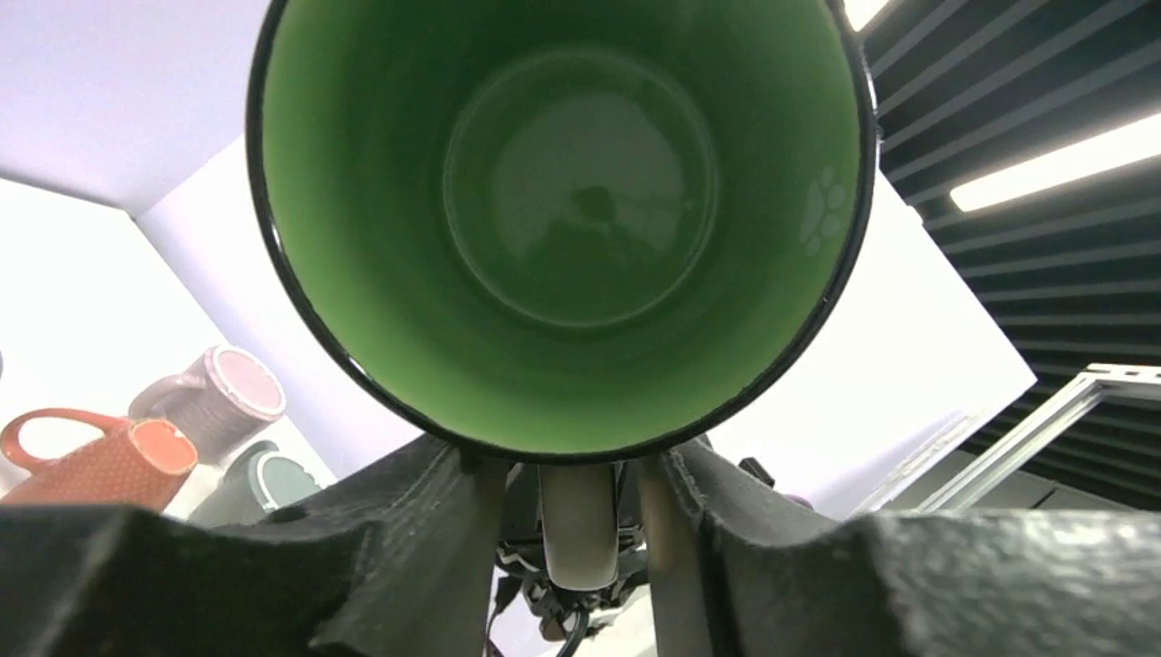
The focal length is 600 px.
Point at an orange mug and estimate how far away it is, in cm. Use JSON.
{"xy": [130, 468], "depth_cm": 39.4}
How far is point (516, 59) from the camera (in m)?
0.14
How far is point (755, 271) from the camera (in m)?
0.12
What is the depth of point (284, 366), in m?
0.84
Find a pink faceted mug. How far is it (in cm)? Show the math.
Location: (223, 400)
Opposite edges: (184, 372), (239, 445)
Apparent size = sqrt((239 - 184)^2 + (445 - 372)^2) = 91 px
Physical size ≈ 9.1 cm
Distance from the camera = focal length * physical size / apparent size = 600 * 9.1 / 91 = 60.0 cm
